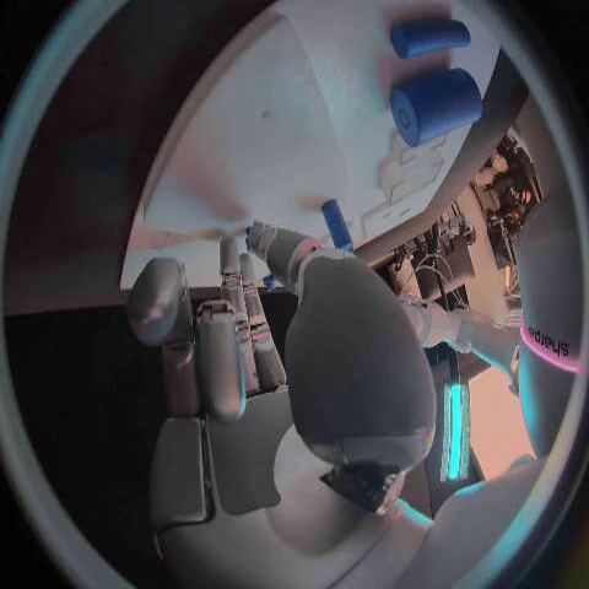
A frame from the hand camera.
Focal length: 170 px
- Farther one, the spot at pixel (225, 140) or the spot at pixel (374, 153)?
Options: the spot at pixel (374, 153) | the spot at pixel (225, 140)
- the spot at pixel (374, 153)
- the depth at the spot at pixel (201, 185)?
Options: 0.193 meters | 0.298 meters | 0.081 meters | 0.125 meters
- 0.081 meters
- Could you estimate how far the spot at pixel (199, 145) is from the camera?
Options: 0.099 meters | 0.060 meters
- 0.060 meters
- What depth does the camera see the spot at pixel (187, 160) at?
Options: 0.029 meters | 0.296 meters | 0.137 meters | 0.063 meters
- 0.063 meters
